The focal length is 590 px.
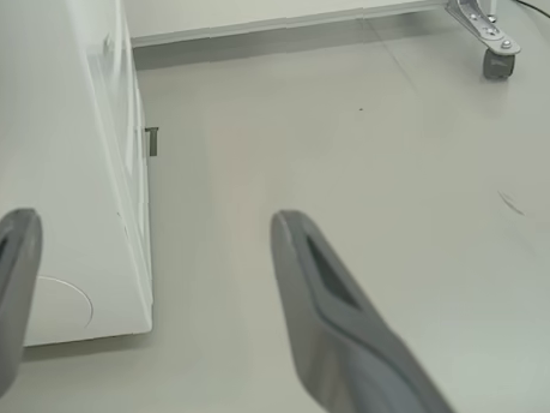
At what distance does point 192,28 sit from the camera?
38.57 inches

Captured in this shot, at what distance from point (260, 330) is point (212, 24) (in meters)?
0.572

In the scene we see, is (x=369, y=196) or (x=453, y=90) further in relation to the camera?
(x=453, y=90)

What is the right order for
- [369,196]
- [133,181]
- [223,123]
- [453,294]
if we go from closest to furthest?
[133,181]
[453,294]
[369,196]
[223,123]

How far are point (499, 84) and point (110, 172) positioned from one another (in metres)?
0.712

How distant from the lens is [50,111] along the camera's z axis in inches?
15.14

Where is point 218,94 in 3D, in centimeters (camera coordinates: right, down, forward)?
(-8.9, -18.1, 95.3)

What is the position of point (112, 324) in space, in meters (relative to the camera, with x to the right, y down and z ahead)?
(-0.152, 0.113, 0.550)

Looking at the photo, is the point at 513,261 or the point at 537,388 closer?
the point at 537,388

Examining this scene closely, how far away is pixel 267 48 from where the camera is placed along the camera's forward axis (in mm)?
1063

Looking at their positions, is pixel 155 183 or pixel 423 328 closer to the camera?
pixel 423 328

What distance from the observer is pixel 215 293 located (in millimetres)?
649

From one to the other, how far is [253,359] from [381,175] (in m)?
0.322

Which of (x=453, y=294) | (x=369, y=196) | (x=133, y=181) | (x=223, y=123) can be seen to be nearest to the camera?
(x=133, y=181)

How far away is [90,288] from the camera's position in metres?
0.512

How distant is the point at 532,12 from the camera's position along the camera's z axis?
1.139 m

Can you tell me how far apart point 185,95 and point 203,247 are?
0.344 metres

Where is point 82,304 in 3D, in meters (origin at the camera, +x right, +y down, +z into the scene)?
(-0.173, 0.090, 0.522)

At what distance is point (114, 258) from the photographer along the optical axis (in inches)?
19.40

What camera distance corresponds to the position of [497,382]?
58.6 centimetres

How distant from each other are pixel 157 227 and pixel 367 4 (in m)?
0.548

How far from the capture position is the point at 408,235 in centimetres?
72.3

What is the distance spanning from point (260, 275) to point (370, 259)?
12.2 cm
